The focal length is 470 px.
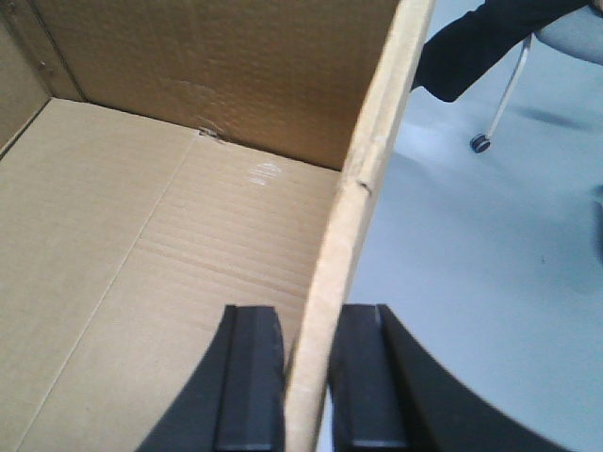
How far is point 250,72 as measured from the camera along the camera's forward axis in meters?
0.305

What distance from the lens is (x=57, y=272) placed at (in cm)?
31.6

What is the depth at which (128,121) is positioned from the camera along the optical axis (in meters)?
0.385

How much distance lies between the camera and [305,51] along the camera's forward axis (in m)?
0.274

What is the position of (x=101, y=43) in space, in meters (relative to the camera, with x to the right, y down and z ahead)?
(-0.140, -0.117, 0.327)

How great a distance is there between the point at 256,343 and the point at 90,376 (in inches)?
9.25

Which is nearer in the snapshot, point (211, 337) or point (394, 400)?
point (394, 400)

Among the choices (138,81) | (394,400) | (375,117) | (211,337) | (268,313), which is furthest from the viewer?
(138,81)

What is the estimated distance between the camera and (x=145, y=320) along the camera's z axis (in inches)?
11.72

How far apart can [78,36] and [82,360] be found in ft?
0.718

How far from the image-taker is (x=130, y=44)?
1.044 ft

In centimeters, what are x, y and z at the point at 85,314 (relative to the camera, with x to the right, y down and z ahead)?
(-13.9, 6.7, 30.2)

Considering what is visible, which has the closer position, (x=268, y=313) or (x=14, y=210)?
(x=268, y=313)

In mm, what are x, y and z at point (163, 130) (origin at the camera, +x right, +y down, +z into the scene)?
(-112, -65, 379)

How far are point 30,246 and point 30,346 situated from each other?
2.82 inches

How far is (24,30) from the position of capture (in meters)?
0.336

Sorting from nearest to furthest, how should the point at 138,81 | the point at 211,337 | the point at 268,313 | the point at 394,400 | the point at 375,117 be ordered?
the point at 394,400, the point at 268,313, the point at 375,117, the point at 211,337, the point at 138,81

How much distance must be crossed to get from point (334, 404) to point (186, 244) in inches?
10.02

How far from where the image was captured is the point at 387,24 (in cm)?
24.1

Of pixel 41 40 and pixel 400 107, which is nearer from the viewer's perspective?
pixel 400 107

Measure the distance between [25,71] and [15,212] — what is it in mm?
113

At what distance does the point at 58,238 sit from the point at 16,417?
0.381 ft

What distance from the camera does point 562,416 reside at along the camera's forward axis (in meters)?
1.182
